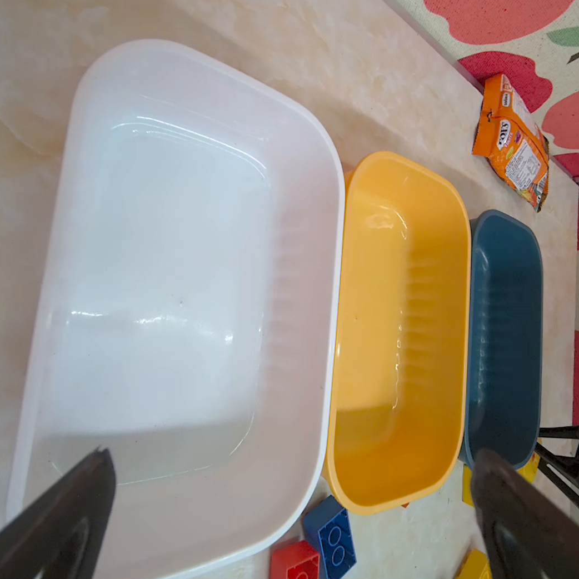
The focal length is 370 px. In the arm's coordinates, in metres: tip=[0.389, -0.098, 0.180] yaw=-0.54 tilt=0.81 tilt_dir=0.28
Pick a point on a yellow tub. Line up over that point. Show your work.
Yellow tub: pixel (402, 333)
Where the gripper would land: (129, 366)
Gap right in the picture: about 0.261 m
Gap up in the picture: about 0.002 m
Picture right, in the arm's axes = (cos(yaw), sin(yaw)) = (cos(-0.54), sin(-0.54)) = (0.858, -0.514)
Picture up, in the arm's axes = (-sin(yaw), cos(yaw)) = (0.514, 0.858)
Move = gap right * picture right + gap up * picture up = 0.261 * (0.858, -0.514) + 0.002 * (0.514, 0.858) = (0.225, -0.132) m
New position = tip + move = (0.389, -0.098) + (0.225, -0.132) = (0.614, -0.230) m
Length of the move = sqrt(0.225^2 + (-0.132)^2) = 0.261 m
Lined up to begin with (within 0.02 m)? 0.261 >= 0.02, so no
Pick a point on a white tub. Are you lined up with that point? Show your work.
White tub: pixel (170, 246)
Where the gripper would land: (129, 366)
Gap right in the picture: about 0.023 m
Gap up in the picture: about 0.071 m
Picture right, in the arm's axes = (cos(yaw), sin(yaw)) = (cos(-0.54), sin(-0.54)) = (0.858, -0.514)
Picture up, in the arm's axes = (-sin(yaw), cos(yaw)) = (0.514, 0.858)
Move = gap right * picture right + gap up * picture up = 0.023 * (0.858, -0.514) + 0.071 * (0.514, 0.858) = (0.056, 0.049) m
New position = tip + move = (0.389, -0.098) + (0.056, 0.049) = (0.445, -0.049) m
Length of the move = sqrt(0.056^2 + 0.049^2) = 0.074 m
Lined up (within 0.02 m)? 0.074 >= 0.02, so no
